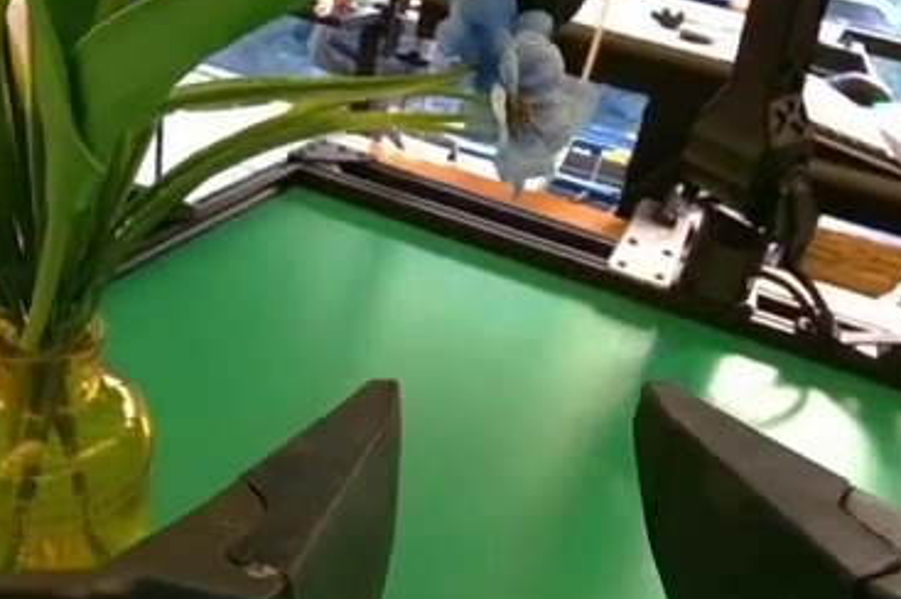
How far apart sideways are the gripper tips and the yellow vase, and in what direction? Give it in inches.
The side offset from the fingertips to the yellow vase works out to 5.2 inches to the left.
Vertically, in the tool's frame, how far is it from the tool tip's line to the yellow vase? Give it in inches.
On the wrist cam picture, the yellow vase is away from where the fingers aim, vertically, by 2.7 inches down.
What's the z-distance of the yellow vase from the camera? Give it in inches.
The camera depth at the yellow vase is 9.3 inches.
